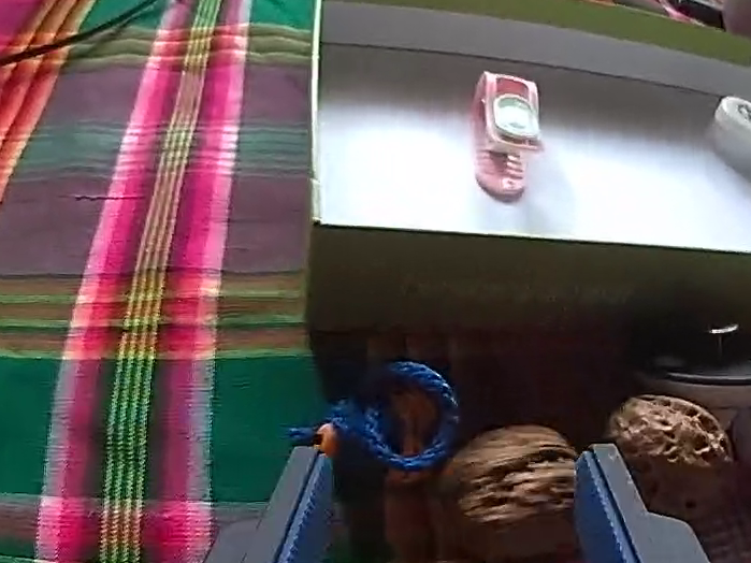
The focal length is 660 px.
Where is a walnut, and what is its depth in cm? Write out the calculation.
Location: (504, 487)
Edge pixels: (506, 428), (508, 558)
Span in pixels = sqrt((508 - 506)**2 + (558 - 428)**2) = 130 px
Real span ~ 2.6 cm
Depth = focal length * real span / span in pixels = 660 * 2.6 / 130 = 13.2 cm
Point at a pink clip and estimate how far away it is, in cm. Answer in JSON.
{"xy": [504, 109], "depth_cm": 20.2}
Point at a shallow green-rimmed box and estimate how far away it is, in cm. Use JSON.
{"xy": [629, 220], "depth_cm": 21.6}
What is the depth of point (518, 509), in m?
0.120
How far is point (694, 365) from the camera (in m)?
0.153
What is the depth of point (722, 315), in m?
0.181
